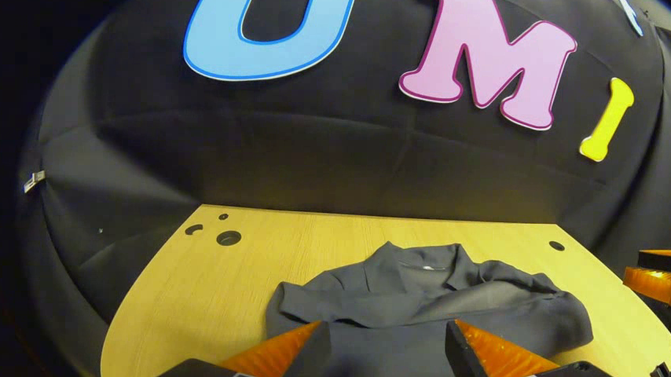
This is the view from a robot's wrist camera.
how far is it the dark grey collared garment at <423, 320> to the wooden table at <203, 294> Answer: 34.8 cm.
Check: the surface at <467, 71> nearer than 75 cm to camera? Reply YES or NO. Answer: YES.
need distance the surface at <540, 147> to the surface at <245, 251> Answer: 68.5 cm.
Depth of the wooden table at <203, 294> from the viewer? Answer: 33.7 cm.
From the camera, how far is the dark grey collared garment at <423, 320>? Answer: 29.7 cm.
